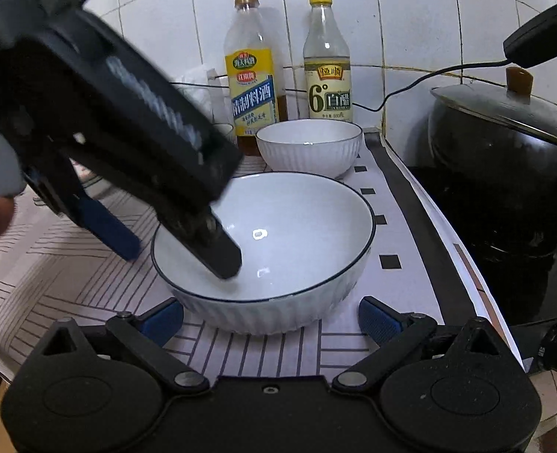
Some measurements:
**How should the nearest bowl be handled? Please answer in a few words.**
Grip gently and keep level.

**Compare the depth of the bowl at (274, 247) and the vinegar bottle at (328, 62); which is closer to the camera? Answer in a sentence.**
The bowl is closer to the camera.

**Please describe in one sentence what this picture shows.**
A black gripper is positioned around a white bowl with a dark rim on a kitchen counter, with another bowl, two bottles and a dark lidded pot nearby.

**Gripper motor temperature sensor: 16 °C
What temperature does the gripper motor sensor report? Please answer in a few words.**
16 °C

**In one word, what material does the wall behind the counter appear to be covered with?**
Tile

